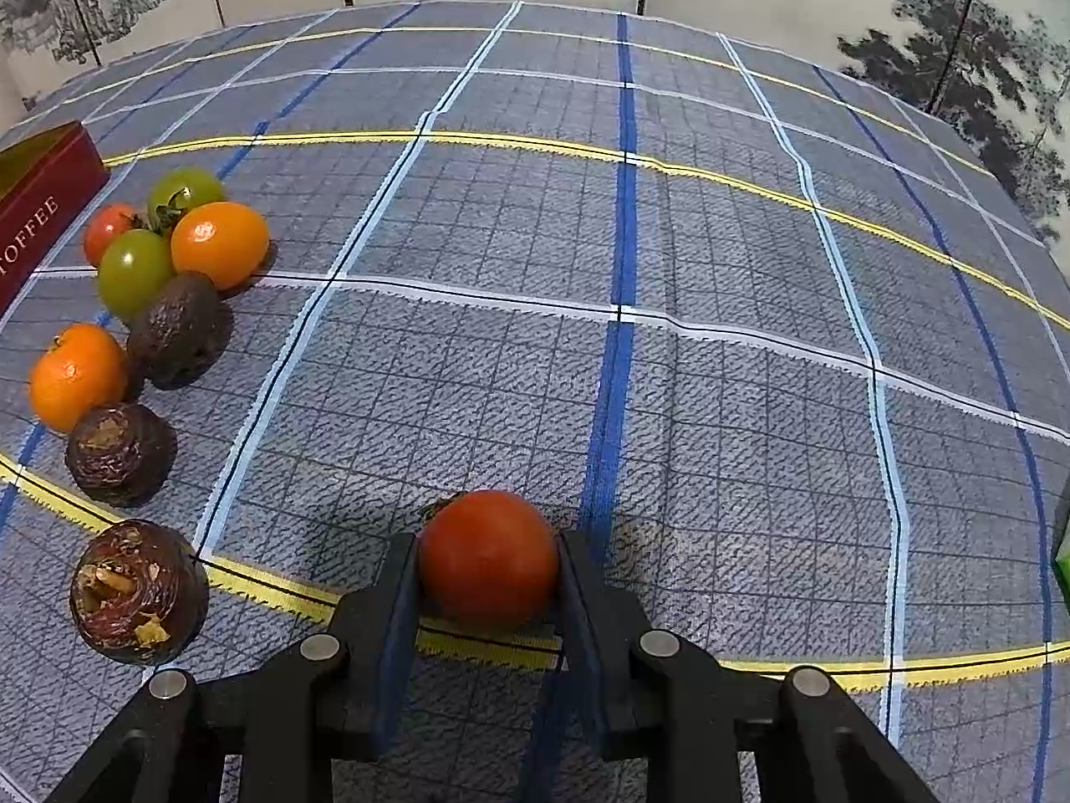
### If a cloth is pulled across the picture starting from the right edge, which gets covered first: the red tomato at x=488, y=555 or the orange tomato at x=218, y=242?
the red tomato

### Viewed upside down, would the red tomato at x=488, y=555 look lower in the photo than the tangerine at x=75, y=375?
no

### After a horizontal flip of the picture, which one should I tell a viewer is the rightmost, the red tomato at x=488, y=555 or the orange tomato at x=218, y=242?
the orange tomato

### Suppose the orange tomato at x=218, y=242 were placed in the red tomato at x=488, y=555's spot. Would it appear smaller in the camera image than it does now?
no

